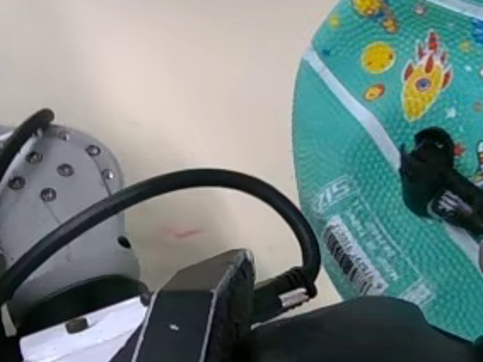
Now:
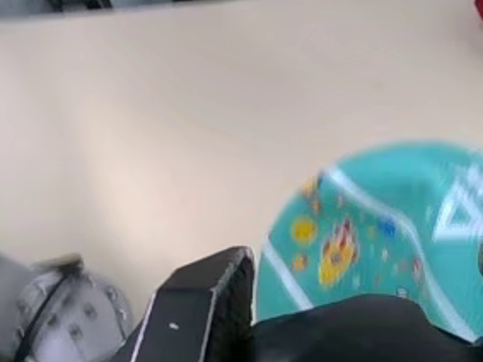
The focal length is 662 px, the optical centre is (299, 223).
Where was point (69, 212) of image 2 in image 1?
[43, 91]
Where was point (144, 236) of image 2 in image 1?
[134, 113]
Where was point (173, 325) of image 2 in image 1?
on the gripper
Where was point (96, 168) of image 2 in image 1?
[73, 43]
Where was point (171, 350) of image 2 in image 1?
on the gripper
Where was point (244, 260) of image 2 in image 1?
on the gripper
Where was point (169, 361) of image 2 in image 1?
on the gripper
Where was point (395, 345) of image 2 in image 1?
on the gripper
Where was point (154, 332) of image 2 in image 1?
on the gripper
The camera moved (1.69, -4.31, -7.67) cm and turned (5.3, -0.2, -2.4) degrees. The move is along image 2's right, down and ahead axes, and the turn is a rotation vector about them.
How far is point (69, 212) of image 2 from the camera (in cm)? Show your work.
Same point in image 1: (43, 91)
Lens distortion: small
With the camera's turn undone = (43, 91) rotated by (-5.3, 0.2, 2.4) degrees = (54, 143)
Disparity in y = 143 - 212 = -69 px
Pixels from centre = 143 - 223 = -80 px
Depth = (focal length × move down - pixels from centre × move ahead) / disparity = (662 × (-4.31) - (-80) × (-7.67)) / (-69) = (-2853.22 - 613.6) / (-69) = -3466.82 / (-69) = 50.2 cm
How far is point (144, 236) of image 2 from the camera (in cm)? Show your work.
Same point in image 1: (134, 113)
Lens distortion: small
With the camera's turn undone = (134, 113) rotated by (-5.3, 0.2, 2.4) degrees = (142, 169)
Disparity in y = 169 - 236 = -67 px
Pixels from centre = 169 - 223 = -54 px
Depth = (focal length × move down - pixels from centre × move ahead) / disparity = (662 × (-4.31) - (-54) × (-7.67)) / (-67) = (-2853.22 - 414.18) / (-67) = -3267.4 / (-67) = 48.8 cm
